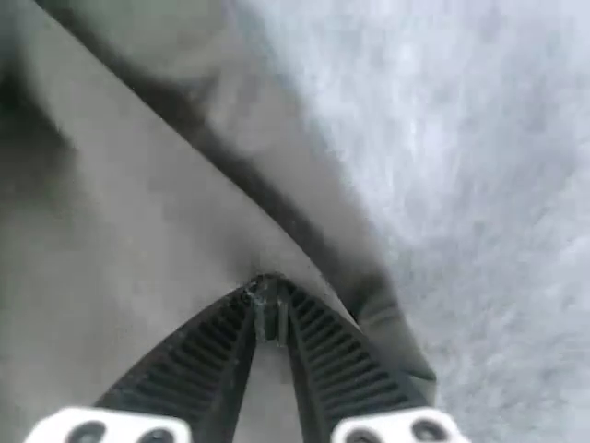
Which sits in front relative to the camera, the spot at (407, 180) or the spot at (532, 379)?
spot at (407, 180)
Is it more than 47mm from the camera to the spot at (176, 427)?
Yes
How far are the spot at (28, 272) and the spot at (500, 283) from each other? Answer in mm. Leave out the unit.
165
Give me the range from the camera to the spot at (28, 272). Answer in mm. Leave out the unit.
138
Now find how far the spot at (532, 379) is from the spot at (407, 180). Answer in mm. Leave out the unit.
99
